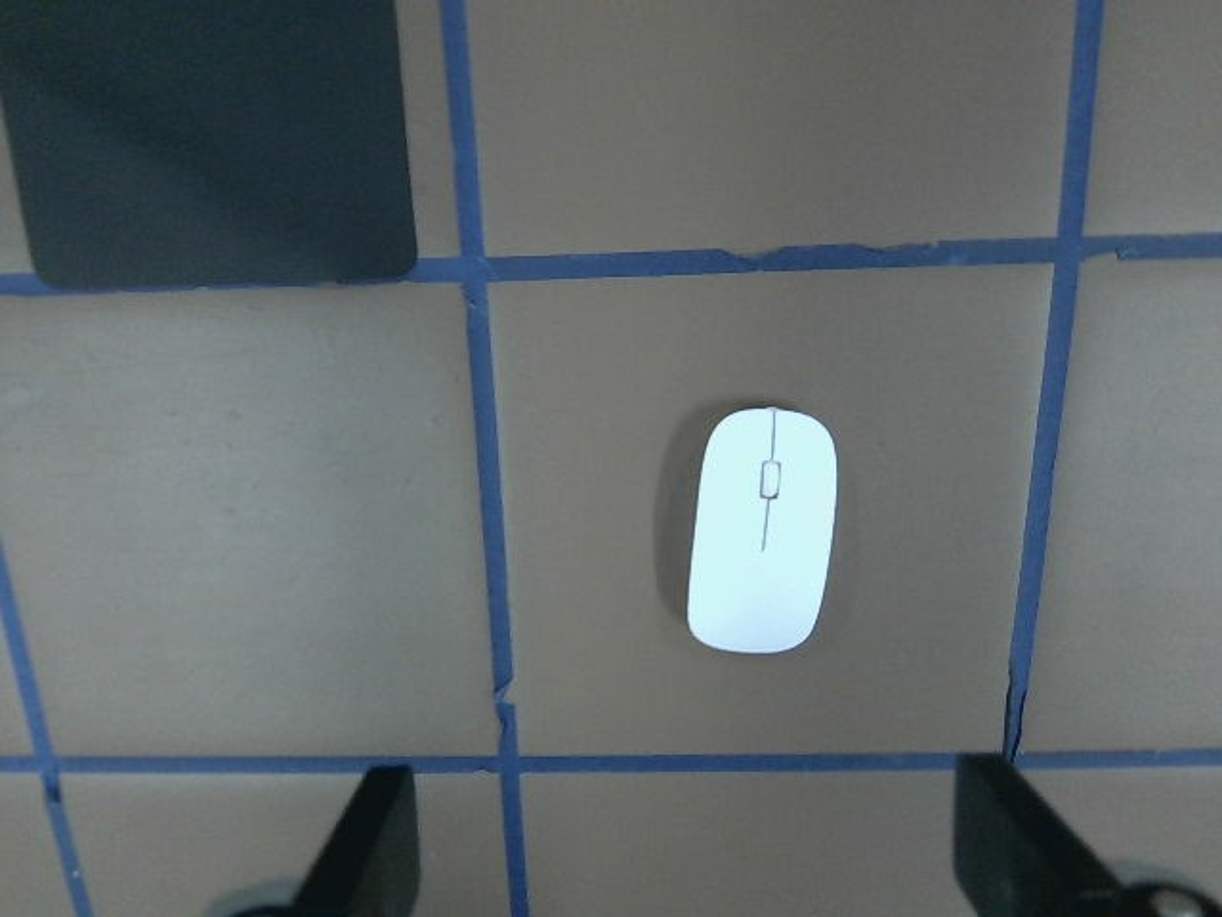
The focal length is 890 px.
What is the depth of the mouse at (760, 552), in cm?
40.7
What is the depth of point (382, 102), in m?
0.347
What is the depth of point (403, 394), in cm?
38.4
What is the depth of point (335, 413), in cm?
38.8
